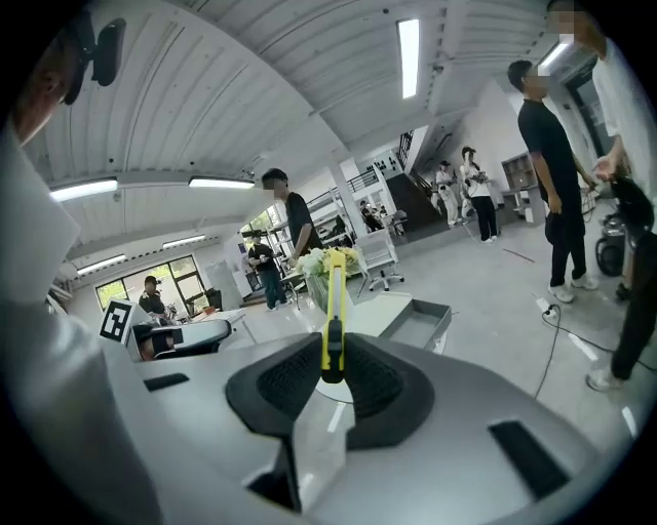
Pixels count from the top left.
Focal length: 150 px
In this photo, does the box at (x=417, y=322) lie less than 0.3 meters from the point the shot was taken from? No
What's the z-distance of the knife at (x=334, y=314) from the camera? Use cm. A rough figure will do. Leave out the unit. 11
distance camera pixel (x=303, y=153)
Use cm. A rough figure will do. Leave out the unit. 277
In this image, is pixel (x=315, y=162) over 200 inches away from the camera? No
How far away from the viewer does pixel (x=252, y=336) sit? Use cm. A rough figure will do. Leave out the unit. 102
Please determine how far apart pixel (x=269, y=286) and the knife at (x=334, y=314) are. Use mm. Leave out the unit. 3399
